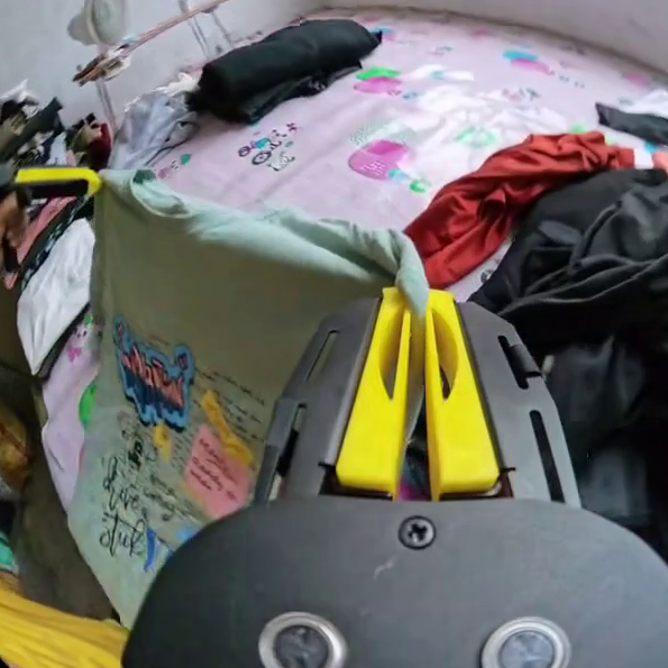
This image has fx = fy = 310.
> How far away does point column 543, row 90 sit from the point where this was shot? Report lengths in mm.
About 700 mm.
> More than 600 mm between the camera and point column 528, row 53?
Yes.
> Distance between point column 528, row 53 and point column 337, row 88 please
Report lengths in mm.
About 917 mm.
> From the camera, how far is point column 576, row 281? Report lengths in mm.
About 305 mm.
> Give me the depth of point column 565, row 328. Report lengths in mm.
About 303 mm.
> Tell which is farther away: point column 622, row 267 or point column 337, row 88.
Point column 337, row 88.
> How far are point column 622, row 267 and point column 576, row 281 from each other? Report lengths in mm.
About 62 mm.
